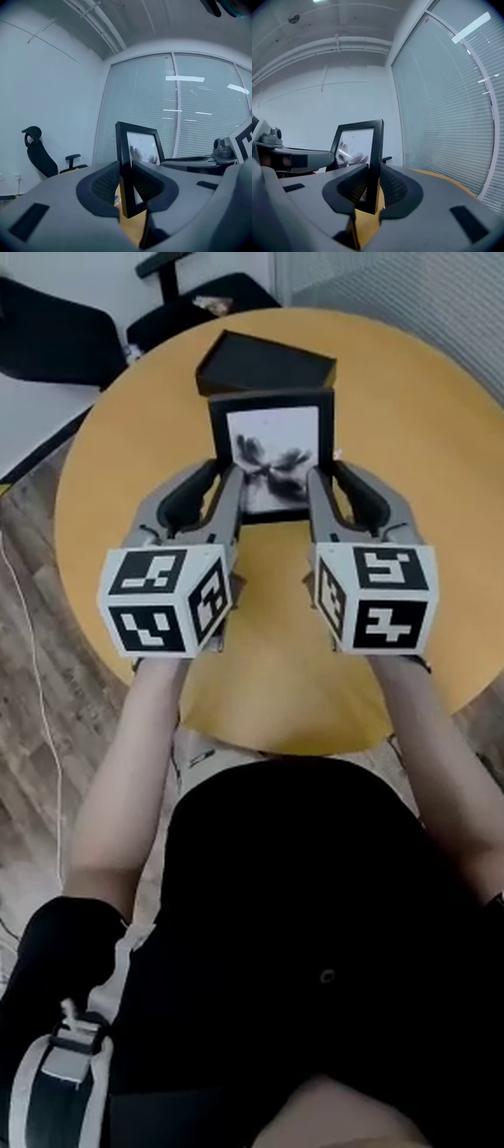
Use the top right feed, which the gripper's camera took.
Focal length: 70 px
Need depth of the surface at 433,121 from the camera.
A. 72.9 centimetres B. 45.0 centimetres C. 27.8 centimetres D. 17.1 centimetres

A

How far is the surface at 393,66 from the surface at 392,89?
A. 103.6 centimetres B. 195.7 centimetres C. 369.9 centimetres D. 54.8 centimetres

D

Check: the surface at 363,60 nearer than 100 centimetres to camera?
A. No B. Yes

A

